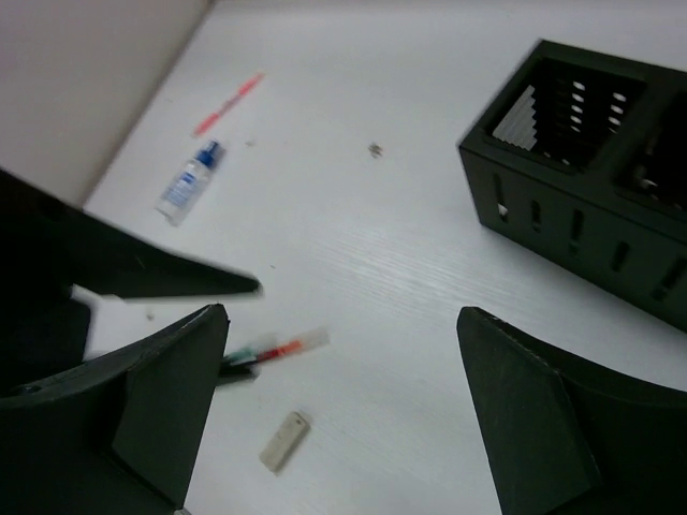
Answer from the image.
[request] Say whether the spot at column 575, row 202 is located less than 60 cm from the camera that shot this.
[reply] Yes
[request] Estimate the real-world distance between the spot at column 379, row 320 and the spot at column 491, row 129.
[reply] Approximately 20.3 cm
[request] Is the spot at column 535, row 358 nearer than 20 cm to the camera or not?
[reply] Yes
